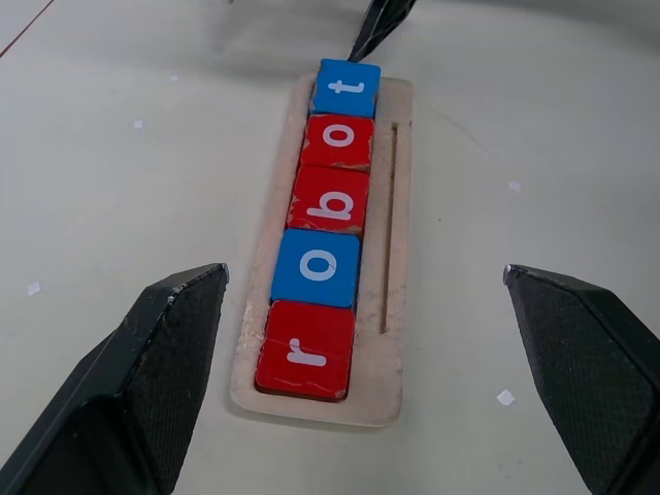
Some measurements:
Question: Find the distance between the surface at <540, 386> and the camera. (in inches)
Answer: approximately 3.4 in

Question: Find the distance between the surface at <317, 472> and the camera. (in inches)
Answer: approximately 5.0 in

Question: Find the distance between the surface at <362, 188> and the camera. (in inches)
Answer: approximately 6.7 in

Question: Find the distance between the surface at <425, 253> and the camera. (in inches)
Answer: approximately 6.5 in

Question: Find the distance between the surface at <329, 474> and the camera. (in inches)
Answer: approximately 5.0 in

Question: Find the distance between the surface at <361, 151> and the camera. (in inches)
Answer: approximately 7.0 in

